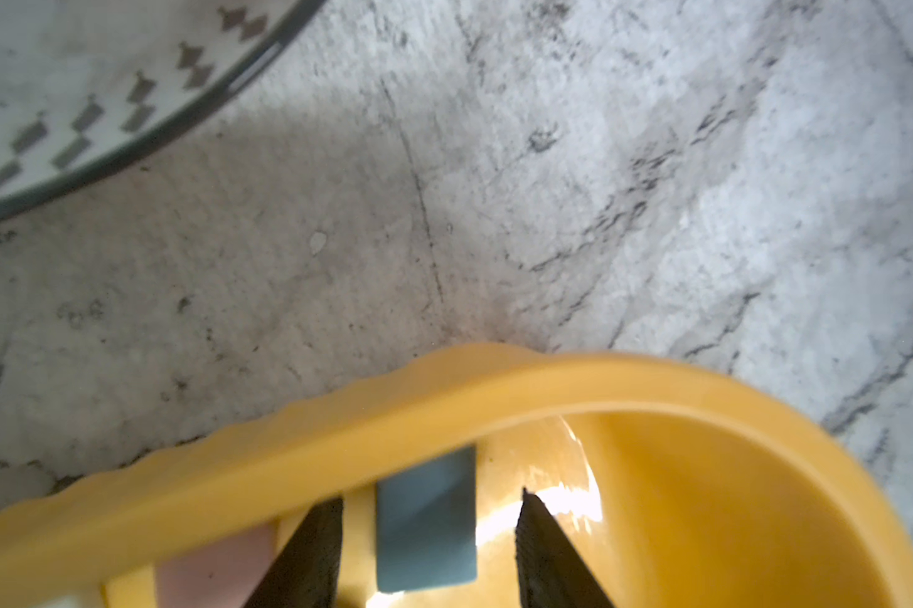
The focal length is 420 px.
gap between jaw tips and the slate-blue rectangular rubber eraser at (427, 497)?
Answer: 0.4 cm
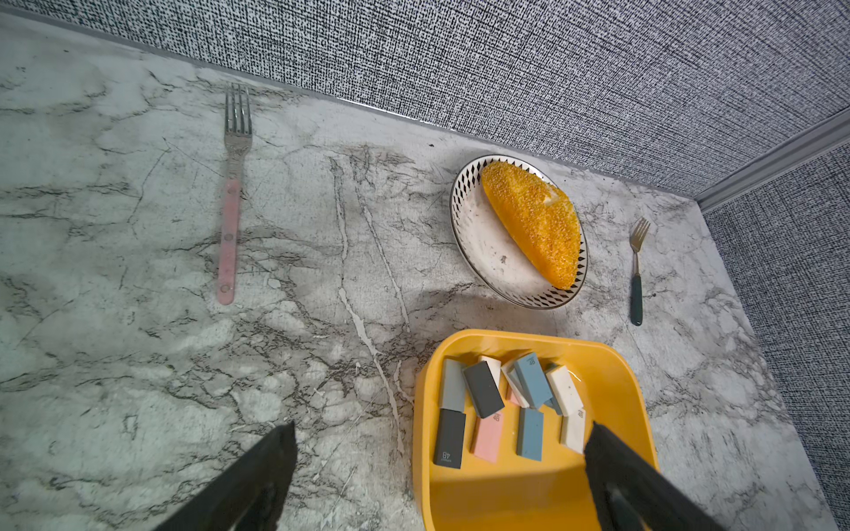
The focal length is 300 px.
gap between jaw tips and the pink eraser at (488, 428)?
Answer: 21.9 cm
